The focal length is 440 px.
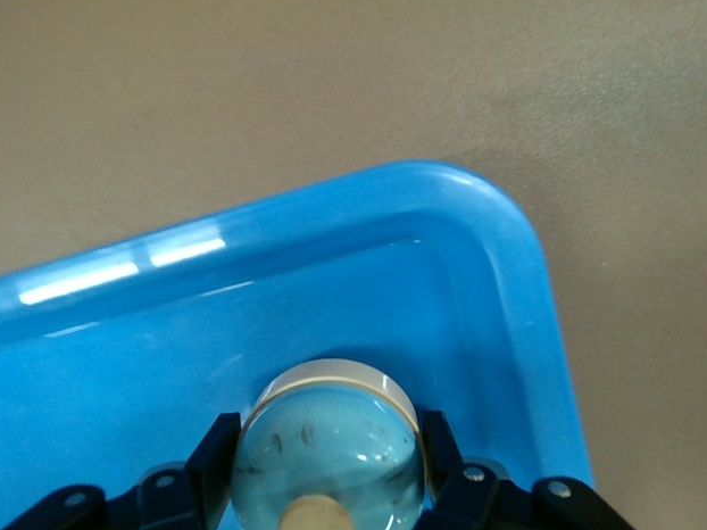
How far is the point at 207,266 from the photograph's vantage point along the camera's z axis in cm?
13.1

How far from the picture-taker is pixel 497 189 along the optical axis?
116 mm

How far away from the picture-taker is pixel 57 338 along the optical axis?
168 millimetres

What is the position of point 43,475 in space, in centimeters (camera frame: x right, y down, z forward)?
(-12.6, 8.5, 17.8)

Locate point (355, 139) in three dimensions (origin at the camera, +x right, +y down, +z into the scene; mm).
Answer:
(1, -43, 149)

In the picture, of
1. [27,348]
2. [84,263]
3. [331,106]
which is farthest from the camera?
[27,348]

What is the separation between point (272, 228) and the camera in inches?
4.84

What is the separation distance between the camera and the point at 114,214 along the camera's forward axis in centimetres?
16.3

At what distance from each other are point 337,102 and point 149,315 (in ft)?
0.335

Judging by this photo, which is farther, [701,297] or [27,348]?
[27,348]

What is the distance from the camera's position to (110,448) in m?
0.173

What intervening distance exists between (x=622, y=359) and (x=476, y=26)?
0.403 ft

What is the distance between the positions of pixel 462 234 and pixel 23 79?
16.4 centimetres

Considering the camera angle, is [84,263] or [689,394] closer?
[84,263]

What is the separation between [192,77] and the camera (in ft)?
0.500

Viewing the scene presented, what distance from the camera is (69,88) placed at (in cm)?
15.8

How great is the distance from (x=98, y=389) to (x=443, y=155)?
0.156 m

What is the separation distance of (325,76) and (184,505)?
5.12 inches

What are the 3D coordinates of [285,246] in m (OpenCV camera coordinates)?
(-0.020, -0.005, 0.128)

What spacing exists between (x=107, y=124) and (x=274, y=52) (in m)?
0.066

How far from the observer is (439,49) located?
0.468ft

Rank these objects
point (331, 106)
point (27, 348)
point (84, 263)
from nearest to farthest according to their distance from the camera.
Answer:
point (84, 263) < point (331, 106) < point (27, 348)

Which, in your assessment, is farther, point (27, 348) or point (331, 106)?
point (27, 348)
